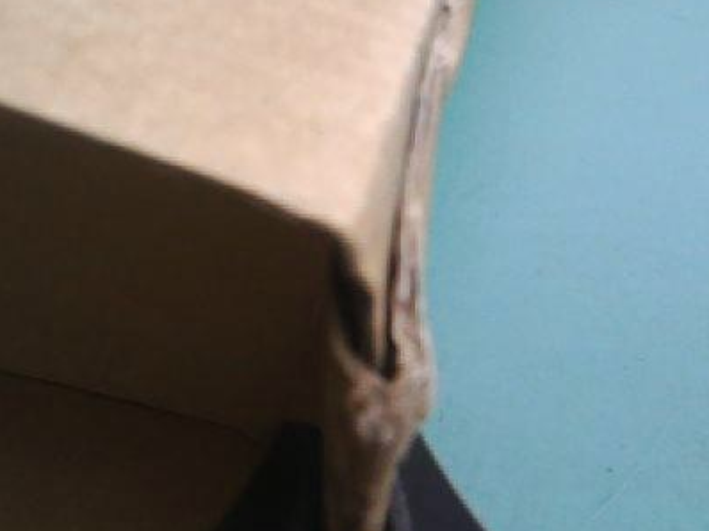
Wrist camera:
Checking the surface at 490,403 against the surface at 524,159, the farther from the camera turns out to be the surface at 524,159.
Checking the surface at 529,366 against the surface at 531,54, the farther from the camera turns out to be the surface at 531,54.
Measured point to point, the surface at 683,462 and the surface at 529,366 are 2.1 inches apart.
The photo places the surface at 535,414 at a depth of 11.2 inches.
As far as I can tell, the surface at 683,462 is 11.0 inches from the camera.
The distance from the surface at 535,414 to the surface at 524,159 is 4.6 inches.
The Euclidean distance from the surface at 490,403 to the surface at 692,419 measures 2.6 inches.
